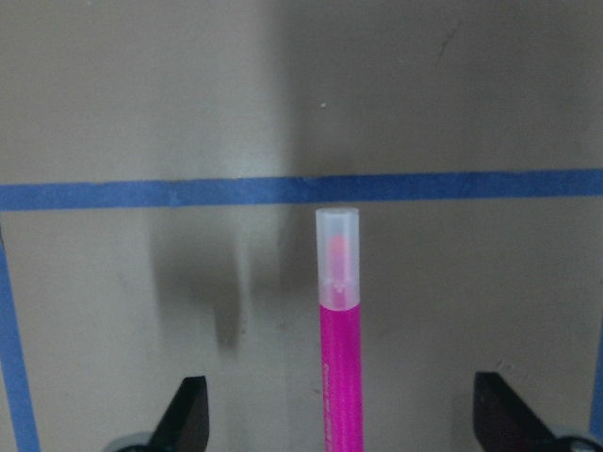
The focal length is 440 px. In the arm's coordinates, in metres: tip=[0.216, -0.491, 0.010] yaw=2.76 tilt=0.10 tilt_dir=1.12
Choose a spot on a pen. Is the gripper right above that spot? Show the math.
Pen: pixel (338, 357)
Going straight down, the gripper lands at: (336, 372)
Error right in the image ≈ 0.001 m
Error up in the image ≈ 0.006 m
Image right, in the arm's axes = (cos(yaw), sin(yaw)) = (cos(2.76), sin(2.76)) = (-0.928, 0.372)
Image up, in the arm's axes = (-sin(yaw), cos(yaw)) = (-0.372, -0.928)
Move = error right × image right + error up × image up = 0.001 × (-0.928, 0.372) + 0.006 × (-0.372, -0.928) = (-0.003, -0.005) m
New position = tip + move = (0.216, -0.491) + (-0.003, -0.005) = (0.213, -0.496) m
Length of the move = √((-0.003)² + (-0.005)²) = 0.006 m
Lined up (within 0.02 m)? 0.006 < 0.02, so yes
